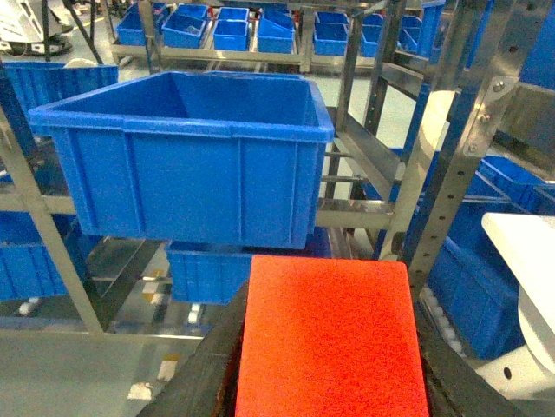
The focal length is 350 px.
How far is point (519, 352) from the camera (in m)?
0.530
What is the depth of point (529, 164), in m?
0.518
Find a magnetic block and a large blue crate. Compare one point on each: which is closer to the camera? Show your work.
Magnetic block: at (329, 348), depth ≈ 6.6 cm
Large blue crate: at (186, 152), depth ≈ 40.6 cm
Comparison: 6.6 < 40.6
Closer to the camera: magnetic block
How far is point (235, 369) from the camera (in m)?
0.070
